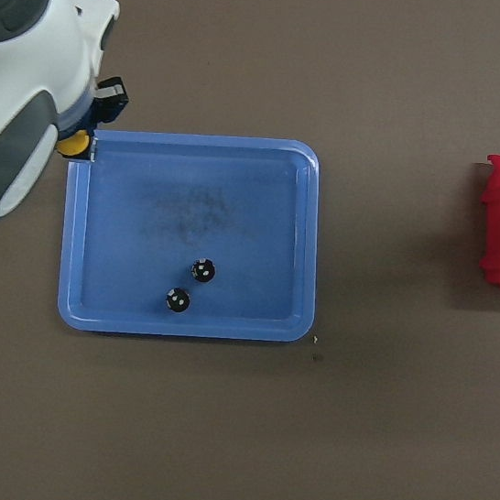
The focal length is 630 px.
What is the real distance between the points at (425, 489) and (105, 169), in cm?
59.4
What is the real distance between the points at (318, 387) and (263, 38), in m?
0.484
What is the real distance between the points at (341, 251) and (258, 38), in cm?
31.9
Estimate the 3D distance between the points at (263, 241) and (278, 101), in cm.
19.7
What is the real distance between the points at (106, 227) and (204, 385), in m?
0.248
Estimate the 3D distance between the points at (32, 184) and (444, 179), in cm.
56.4
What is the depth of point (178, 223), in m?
0.850
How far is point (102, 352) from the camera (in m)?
0.838
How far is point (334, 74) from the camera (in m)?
0.878
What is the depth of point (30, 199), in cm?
85.5
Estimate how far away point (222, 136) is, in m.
0.844
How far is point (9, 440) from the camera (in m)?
0.818
